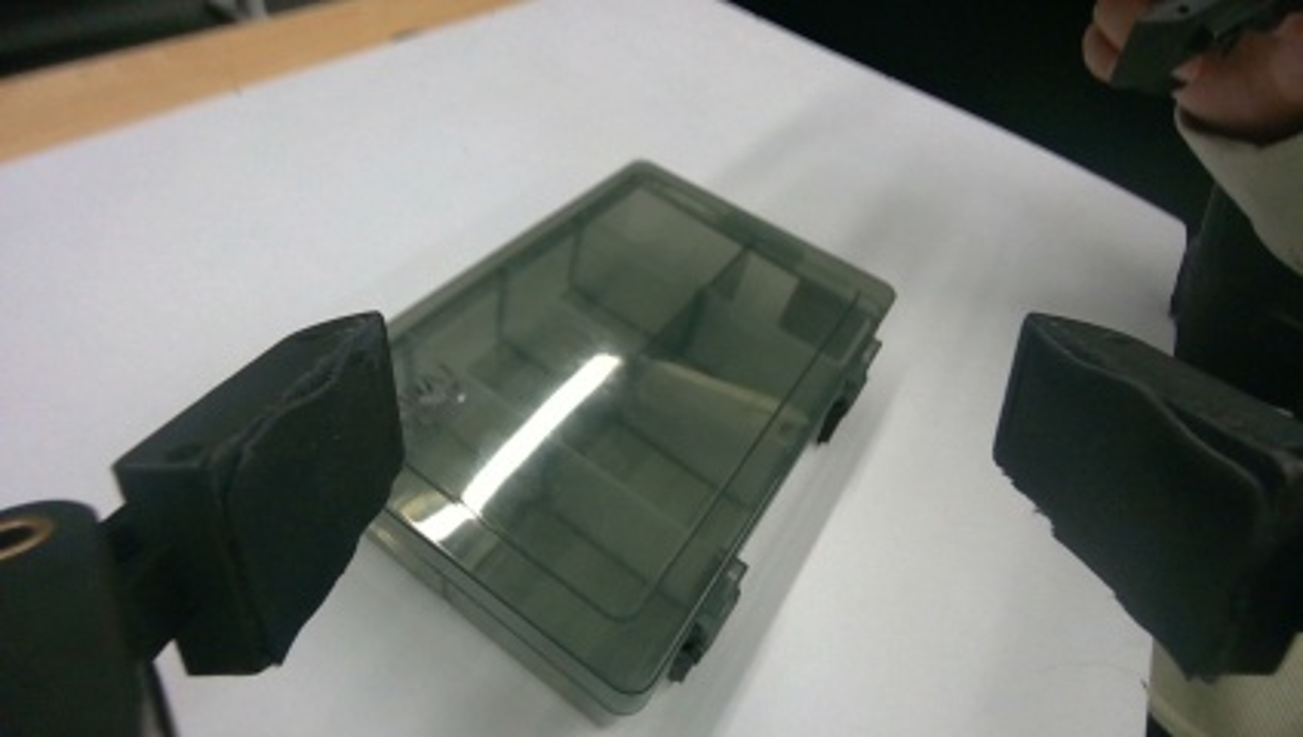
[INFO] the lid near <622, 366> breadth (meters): 0.131
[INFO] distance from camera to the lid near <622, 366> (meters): 0.246
